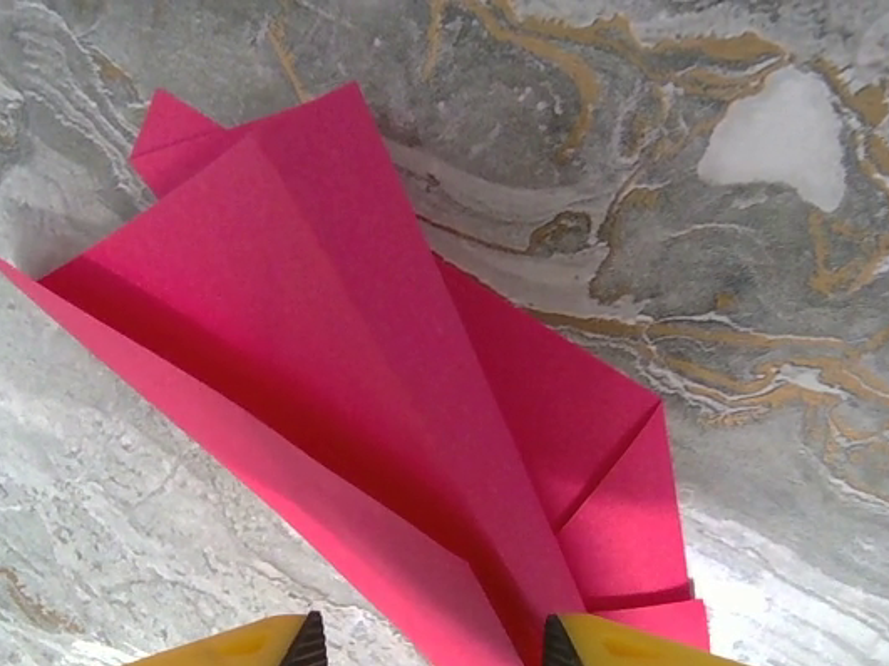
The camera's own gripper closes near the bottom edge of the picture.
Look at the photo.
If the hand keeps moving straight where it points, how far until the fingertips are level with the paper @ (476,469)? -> 1.0 in
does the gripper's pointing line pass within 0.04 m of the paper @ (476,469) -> yes
